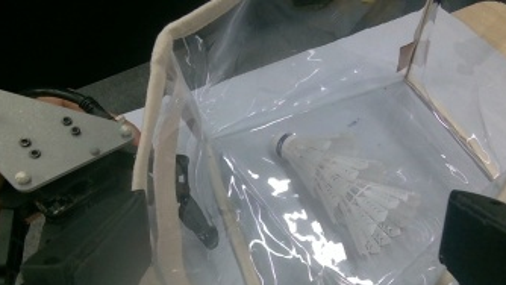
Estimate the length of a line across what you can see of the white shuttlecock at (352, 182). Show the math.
Actual size ~ 12.2 cm
Edges: (315, 138), (397, 233)
Apparent size = sqrt((397 - 315)**2 + (233 - 138)**2) = 125 px
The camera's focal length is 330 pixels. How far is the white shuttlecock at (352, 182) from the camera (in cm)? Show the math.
Depth = focal length * actual size / apparent size = 330 * 12.2 / 125 = 32.2 cm
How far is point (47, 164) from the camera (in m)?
0.163
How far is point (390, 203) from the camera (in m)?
0.293
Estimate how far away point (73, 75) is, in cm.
128.5
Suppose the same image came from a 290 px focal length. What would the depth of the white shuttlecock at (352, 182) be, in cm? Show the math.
Depth = focal length * actual size / apparent size = 290 * 12.2 / 125 = 28.3 cm
